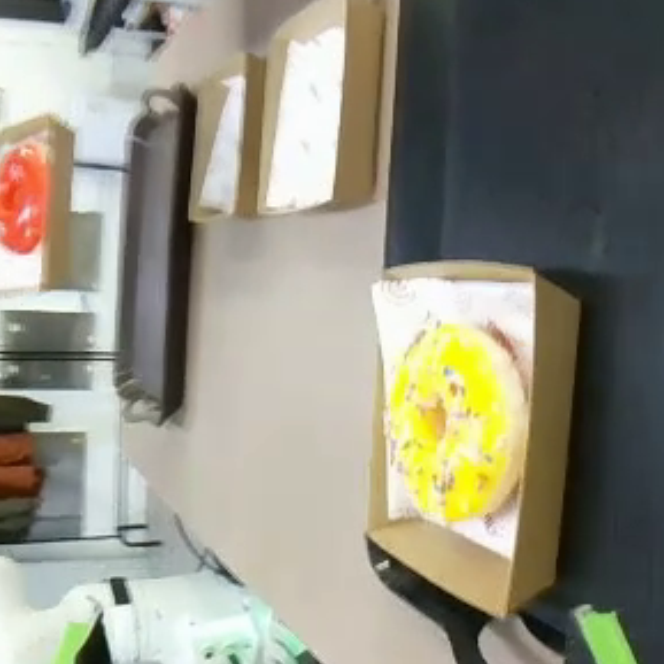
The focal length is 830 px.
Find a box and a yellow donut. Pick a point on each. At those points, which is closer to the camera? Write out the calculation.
Box: at (341, 97), depth ≈ 50.2 cm
Yellow donut: at (458, 396), depth ≈ 37.0 cm
Compare the depths: 37.0 < 50.2
Closer to the camera: yellow donut
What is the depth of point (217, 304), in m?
0.807
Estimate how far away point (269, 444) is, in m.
0.682
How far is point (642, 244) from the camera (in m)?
0.310
